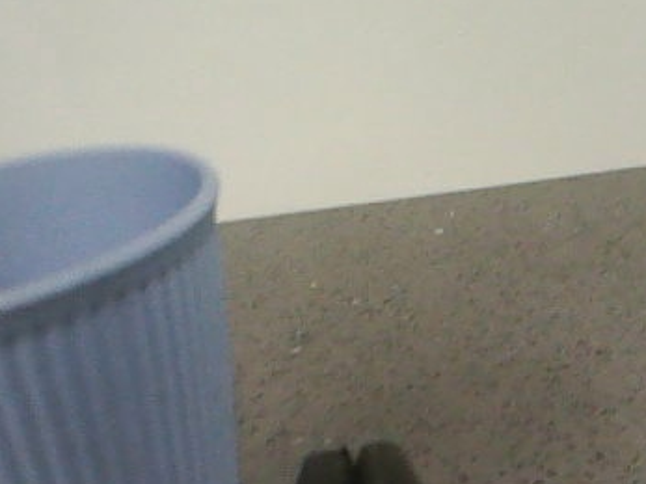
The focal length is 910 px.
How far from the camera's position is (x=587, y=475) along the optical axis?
24.3 cm

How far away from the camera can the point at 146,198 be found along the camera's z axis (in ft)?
0.623

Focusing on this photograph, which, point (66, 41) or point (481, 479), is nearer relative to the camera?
point (481, 479)

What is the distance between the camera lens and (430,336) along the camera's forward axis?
0.332 metres

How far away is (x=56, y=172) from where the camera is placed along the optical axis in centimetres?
19.9

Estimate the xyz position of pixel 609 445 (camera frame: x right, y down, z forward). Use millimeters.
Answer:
(81, 58, 254)

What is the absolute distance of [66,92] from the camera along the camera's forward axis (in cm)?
45.6

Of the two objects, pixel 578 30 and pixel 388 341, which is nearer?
pixel 388 341

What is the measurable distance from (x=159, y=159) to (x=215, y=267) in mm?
34

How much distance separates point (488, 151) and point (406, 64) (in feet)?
0.199

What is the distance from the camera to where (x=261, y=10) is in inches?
17.20

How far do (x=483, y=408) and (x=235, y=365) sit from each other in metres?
0.097

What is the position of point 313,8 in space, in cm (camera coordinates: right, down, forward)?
(-0.4, -11.0, 43.4)

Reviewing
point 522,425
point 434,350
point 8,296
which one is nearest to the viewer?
point 8,296

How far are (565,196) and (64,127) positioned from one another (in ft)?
0.815

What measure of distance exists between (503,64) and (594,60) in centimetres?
4.3

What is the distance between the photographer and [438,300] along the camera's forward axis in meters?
0.358

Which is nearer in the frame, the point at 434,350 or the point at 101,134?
the point at 434,350

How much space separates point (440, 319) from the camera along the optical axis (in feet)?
1.126

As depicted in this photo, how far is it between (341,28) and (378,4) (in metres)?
0.021

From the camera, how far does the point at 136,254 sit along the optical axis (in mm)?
140

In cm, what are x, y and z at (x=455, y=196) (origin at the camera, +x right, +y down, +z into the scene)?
(6.7, -2.3, 45.9)

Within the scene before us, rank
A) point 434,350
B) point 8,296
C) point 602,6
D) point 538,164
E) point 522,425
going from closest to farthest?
point 8,296, point 522,425, point 434,350, point 602,6, point 538,164
